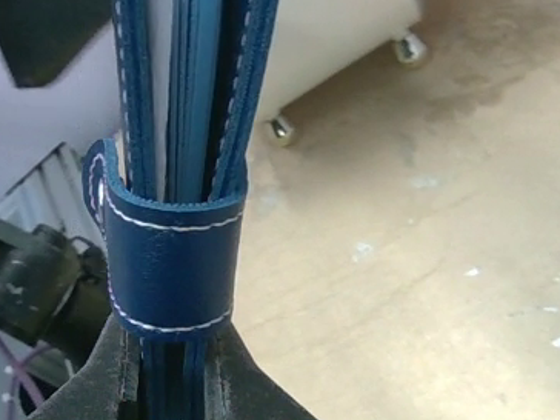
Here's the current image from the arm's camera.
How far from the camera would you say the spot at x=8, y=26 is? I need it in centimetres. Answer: The spot at x=8, y=26 lies at roughly 25.8 cm from the camera.
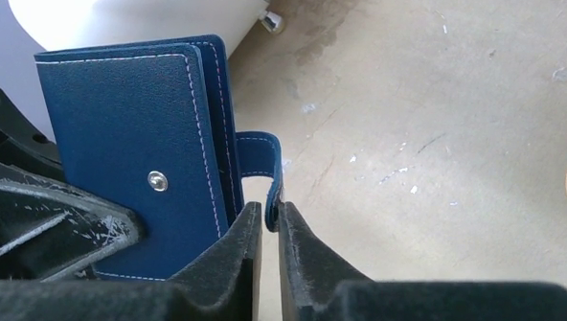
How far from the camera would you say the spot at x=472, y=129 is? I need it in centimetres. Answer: The spot at x=472, y=129 lies at roughly 36.4 cm from the camera.
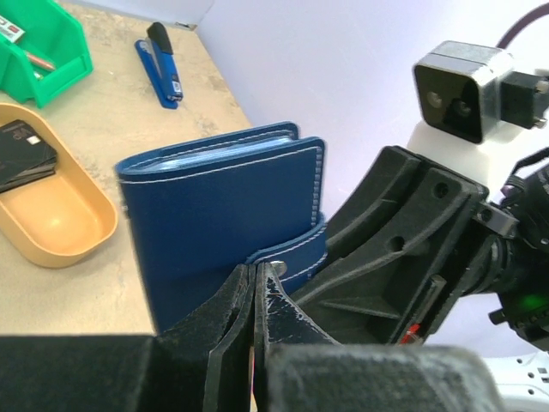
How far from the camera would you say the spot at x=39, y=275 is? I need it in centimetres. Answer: The spot at x=39, y=275 lies at roughly 38.5 cm from the camera.
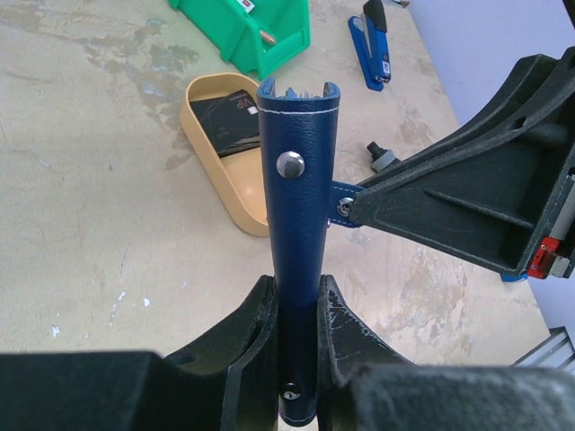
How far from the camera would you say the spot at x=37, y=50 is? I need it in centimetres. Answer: The spot at x=37, y=50 lies at roughly 40.6 cm from the camera.
